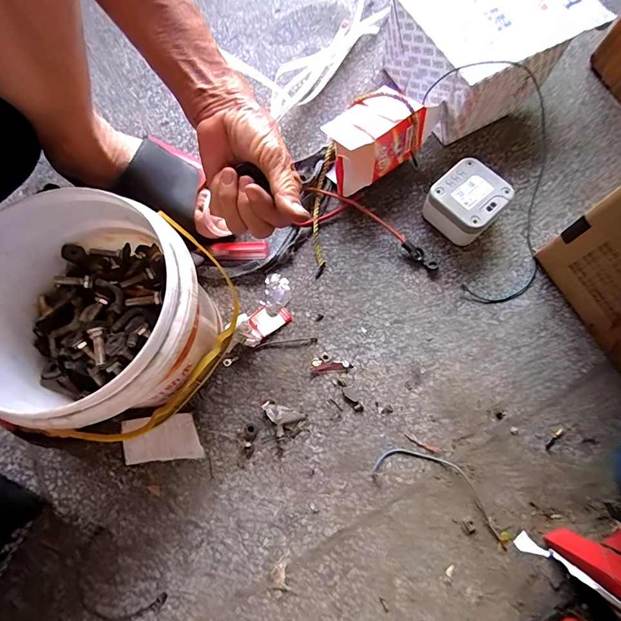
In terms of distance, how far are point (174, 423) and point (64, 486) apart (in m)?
0.13

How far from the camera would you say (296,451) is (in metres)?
0.37

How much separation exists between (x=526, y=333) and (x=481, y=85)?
267 millimetres

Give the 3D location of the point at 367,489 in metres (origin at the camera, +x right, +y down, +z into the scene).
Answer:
(0.056, 0.177, 0.360)

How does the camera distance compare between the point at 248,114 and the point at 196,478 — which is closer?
the point at 248,114

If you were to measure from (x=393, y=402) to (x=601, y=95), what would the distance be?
0.48m

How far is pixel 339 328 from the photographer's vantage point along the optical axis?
0.41 metres

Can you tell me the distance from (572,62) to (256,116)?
48.0cm

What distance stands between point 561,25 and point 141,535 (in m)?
0.68

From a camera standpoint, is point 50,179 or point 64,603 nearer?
point 64,603

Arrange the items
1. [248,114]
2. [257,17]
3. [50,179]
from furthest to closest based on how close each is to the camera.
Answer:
[257,17]
[50,179]
[248,114]

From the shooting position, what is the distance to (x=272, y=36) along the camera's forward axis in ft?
1.71

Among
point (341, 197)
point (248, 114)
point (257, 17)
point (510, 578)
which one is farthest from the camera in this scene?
point (257, 17)

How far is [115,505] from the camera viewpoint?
0.37 meters

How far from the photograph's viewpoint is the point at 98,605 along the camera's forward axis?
1.126 feet

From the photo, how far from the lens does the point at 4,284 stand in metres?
0.30

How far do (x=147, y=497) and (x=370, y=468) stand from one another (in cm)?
22.7

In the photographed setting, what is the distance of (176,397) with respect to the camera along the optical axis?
13.17 inches

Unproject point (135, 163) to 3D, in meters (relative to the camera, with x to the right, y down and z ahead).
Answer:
(-0.182, -0.153, 0.380)

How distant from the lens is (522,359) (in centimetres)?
38.9

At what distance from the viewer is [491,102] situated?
42.3cm

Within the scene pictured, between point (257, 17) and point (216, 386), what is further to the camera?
point (257, 17)

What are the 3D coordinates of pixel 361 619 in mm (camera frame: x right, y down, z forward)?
(47, 281, 331)
